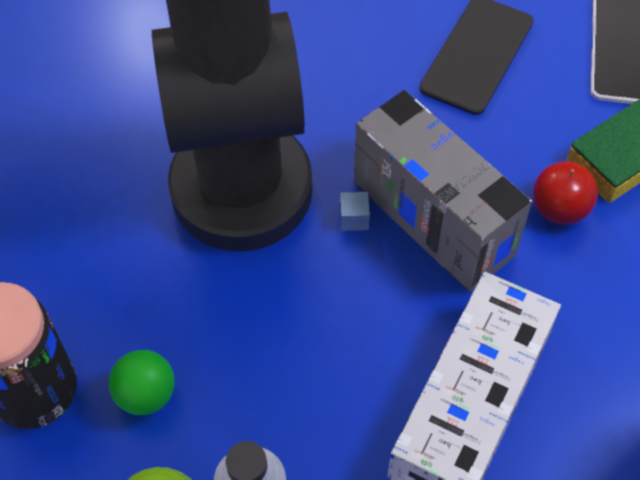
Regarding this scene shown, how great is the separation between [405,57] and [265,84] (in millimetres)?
324

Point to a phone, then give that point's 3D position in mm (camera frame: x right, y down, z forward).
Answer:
(476,55), at (168, -198, 1166)

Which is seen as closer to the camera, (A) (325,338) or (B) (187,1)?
(B) (187,1)

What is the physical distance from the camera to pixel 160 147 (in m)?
1.12

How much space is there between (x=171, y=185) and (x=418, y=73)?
0.986ft

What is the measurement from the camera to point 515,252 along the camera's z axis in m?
1.04

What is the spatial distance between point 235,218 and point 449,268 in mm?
208

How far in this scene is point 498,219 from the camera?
3.125ft

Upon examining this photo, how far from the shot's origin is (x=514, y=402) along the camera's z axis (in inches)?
35.33

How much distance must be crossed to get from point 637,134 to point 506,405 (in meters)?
0.34

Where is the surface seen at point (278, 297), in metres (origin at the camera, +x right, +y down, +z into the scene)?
(-0.039, 0.054, 1.027)

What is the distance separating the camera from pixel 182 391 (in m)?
0.98

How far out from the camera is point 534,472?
3.075ft

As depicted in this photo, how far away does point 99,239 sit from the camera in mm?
1061

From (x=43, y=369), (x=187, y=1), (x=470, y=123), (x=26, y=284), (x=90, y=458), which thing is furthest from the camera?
(x=470, y=123)

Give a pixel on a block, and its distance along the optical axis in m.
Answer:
(354,211), 1.043 m

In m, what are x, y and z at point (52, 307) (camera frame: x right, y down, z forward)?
(-0.251, 0.063, 1.023)

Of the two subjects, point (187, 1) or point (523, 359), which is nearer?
point (187, 1)

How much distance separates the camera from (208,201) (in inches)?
40.98
